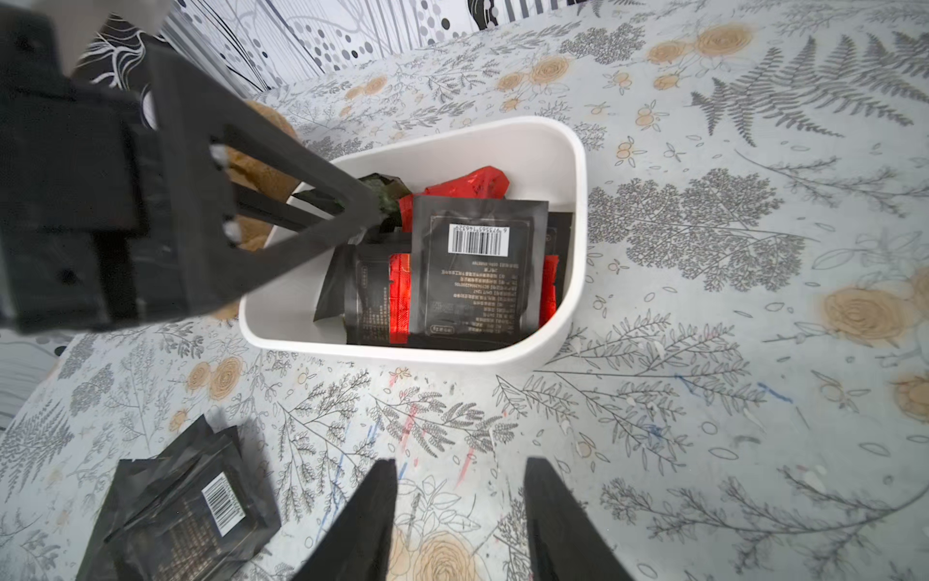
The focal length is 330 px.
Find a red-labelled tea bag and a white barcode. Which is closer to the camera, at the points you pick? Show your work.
Red-labelled tea bag: pixel (401, 259), depth ≈ 20.2 cm
White barcode: pixel (224, 505), depth ≈ 22.6 cm
Depths: 20.2 < 22.6
Closer to the camera: red-labelled tea bag
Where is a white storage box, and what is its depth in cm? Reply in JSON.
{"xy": [533, 148], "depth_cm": 22.7}
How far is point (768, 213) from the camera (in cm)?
20.0
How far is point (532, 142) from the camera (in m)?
0.22
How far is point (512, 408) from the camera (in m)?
0.20
